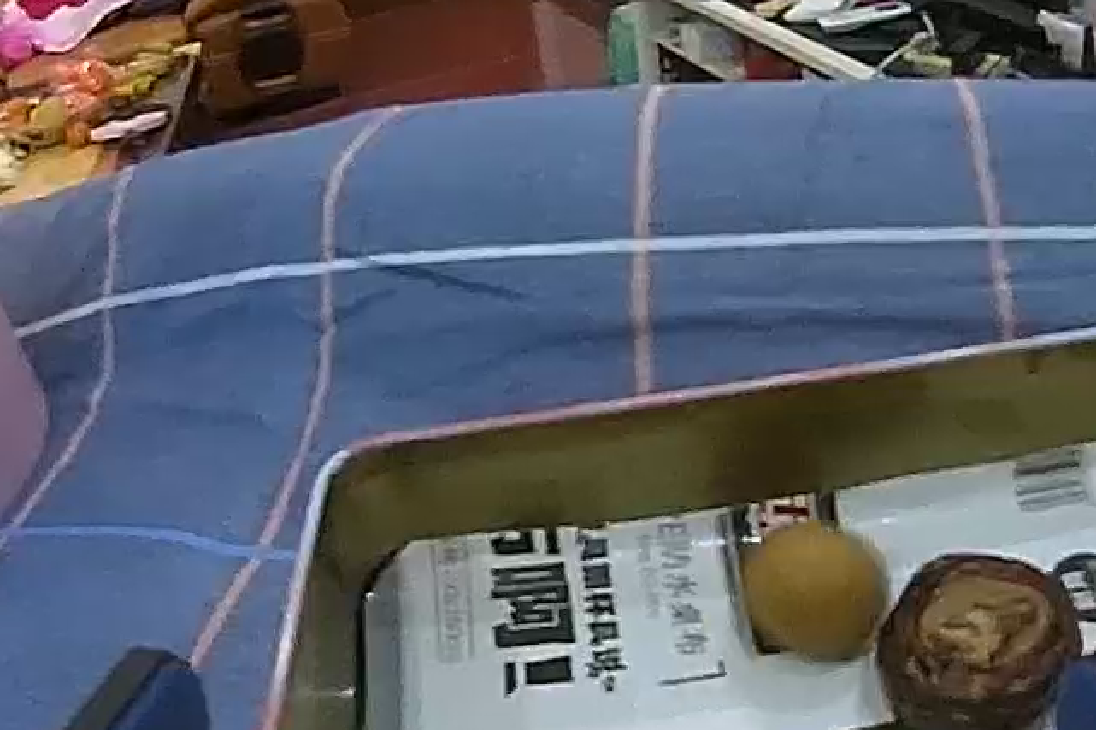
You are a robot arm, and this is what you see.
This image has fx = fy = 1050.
**To reach the brown kiwi from the image centre, should the gripper move towards or away from the image's left edge?**
Away from.

**Should someone behind the camera, looking the same way, grab the brown kiwi with their left or right hand if they want to reach across their body?**
Left.

**Pushing it toward the image centre, which direction does the dark round fruit at pixel (x=978, y=652) go: left or right?**
Left.

